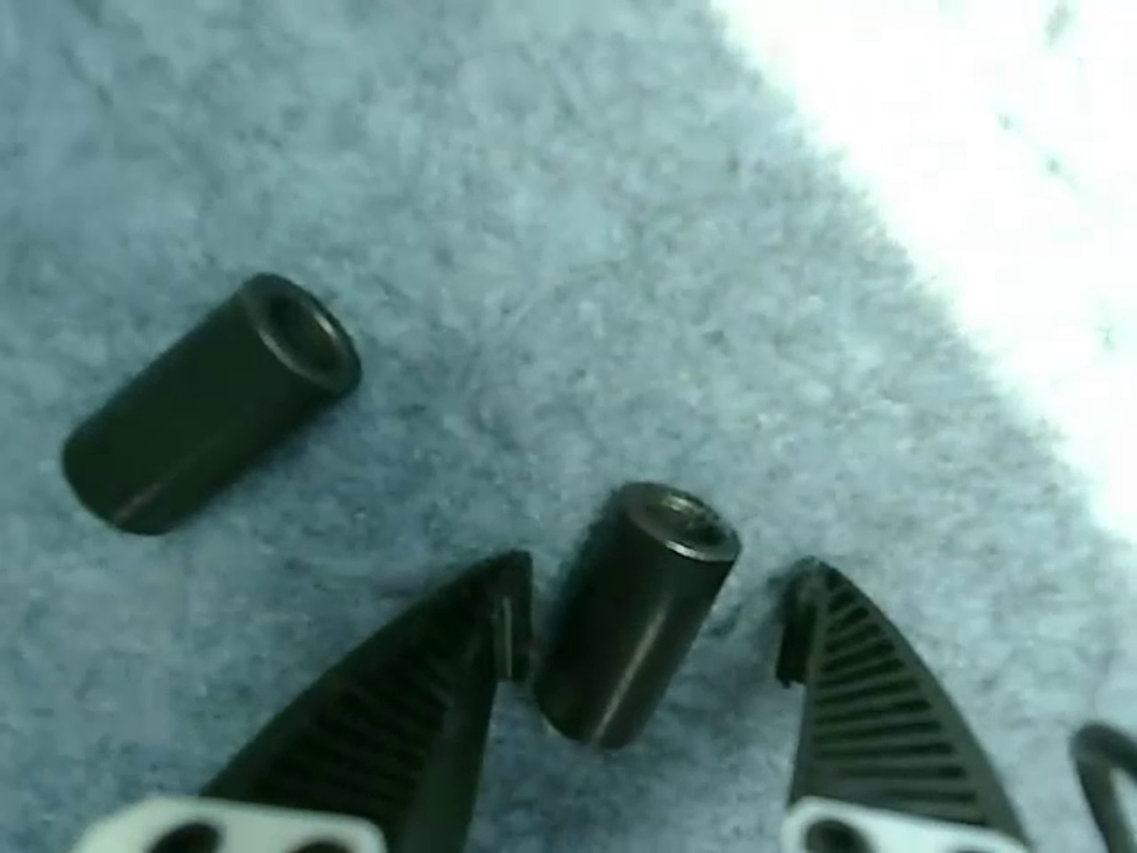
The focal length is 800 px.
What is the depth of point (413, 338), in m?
0.105
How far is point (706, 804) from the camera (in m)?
0.135
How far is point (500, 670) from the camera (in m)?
0.110
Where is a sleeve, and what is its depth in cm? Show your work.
Pixel: (638, 613)
Edges: (563, 733), (691, 495)
Span in the image = sqrt((691 - 563)^2 + (733 - 495)^2) = 270 px
Real span: about 3.7 cm
Depth = focal length * real span / span in the image = 800 * 3.7 / 270 = 11.0 cm
